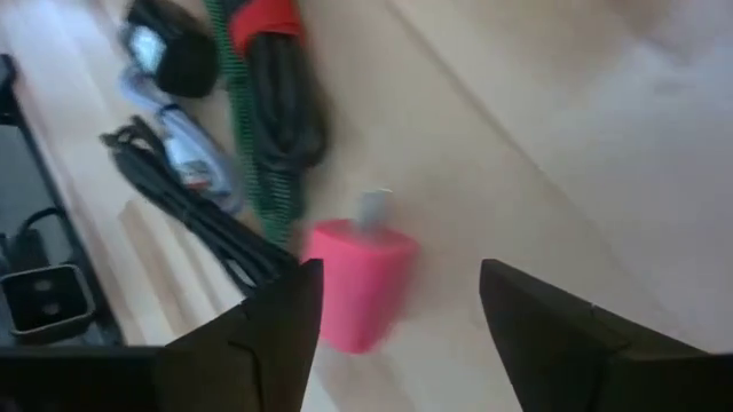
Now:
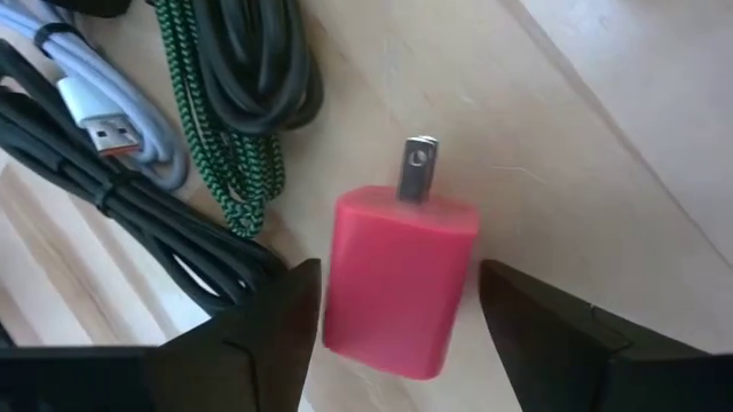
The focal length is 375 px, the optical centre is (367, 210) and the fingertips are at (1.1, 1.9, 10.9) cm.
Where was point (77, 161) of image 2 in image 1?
[172, 193]
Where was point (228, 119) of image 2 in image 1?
[266, 162]
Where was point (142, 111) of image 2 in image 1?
[216, 159]
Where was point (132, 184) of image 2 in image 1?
[205, 208]
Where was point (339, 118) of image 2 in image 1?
[343, 161]
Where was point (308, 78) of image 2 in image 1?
[318, 134]
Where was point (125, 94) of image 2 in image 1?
[206, 148]
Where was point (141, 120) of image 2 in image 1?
[214, 165]
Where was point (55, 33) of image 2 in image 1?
[169, 110]
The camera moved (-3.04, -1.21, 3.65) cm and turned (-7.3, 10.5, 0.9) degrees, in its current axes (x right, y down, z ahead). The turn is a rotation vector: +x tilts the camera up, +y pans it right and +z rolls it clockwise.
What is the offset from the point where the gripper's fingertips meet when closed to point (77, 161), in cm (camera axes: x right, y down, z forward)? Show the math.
Same point in image 1: (172, 193)
Lens distortion: small
Without the rotation = (172, 193) rotated by (7.3, -10.5, -0.9) degrees = (70, 143)
Disparity in y = 143 - 161 = -18 px
Pixels from centre = 143 - 210 = -67 px
Depth = (focal length × move down - pixels from centre × move ahead) / disparity = (375 × (-1.21) - (-67) × 3.65) / (-18) = (-453.75 - (-244.55)) / (-18) = -209.2 / (-18) = 11.6 cm
Right of the camera = (x - centre x) × depth / focal length = (77 - 367) × 11.6 / 375 = -9.0 cm
Down from the camera = (y - centre y) × depth / focal length = (161 - 210) × 11.6 / 375 = -1.5 cm
Offset = (right, down, depth) - fingertips = (-9.0, -1.5, 11.6) - (1.1, 1.9, 10.9) = (-10.1, -3.4, 0.7) cm
Between the fingers? no
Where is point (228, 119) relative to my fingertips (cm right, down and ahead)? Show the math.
Same point in image 1: (266, 162)
Lens distortion: small
Without the rotation = (266, 162) rotated by (7.3, -10.5, -0.9) degrees = (182, 109)
Disparity in x = 182 - 228 = -46 px
Pixels from centre = 182 - 367 = -185 px
Depth = (focal length × move right - pixels from centre × move ahead) / disparity = (375 × (-3.04) - (-185) × 3.65) / (-46) = (-1140 - (-675.25)) / (-46) = -464.75 / (-46) = 10.1 cm
Right of the camera = (x - centre x) × depth / focal length = (228 - 367) × 10.1 / 375 = -3.7 cm
Down from the camera = (y - centre y) × depth / focal length = (119 - 210) × 10.1 / 375 = -2.5 cm
Offset = (right, down, depth) - fingertips = (-3.7, -2.5, 10.1) - (1.1, 1.9, 10.9) = (-4.8, -4.4, -0.8) cm
Between the fingers? no
